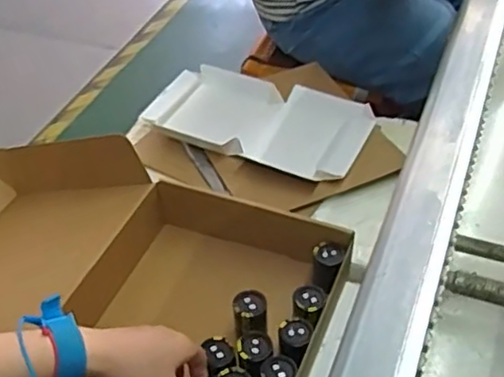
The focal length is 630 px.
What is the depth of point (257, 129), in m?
0.848
